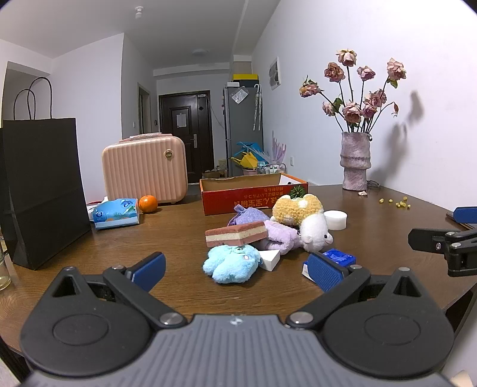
<question>14 cm: is the blue plush wider than that? (Y/N)</question>
<answer>N</answer>
<question>Give me the range from the camera to the blue tissue pack at (118, 212).</question>
<answer>about 54.5 cm</answer>
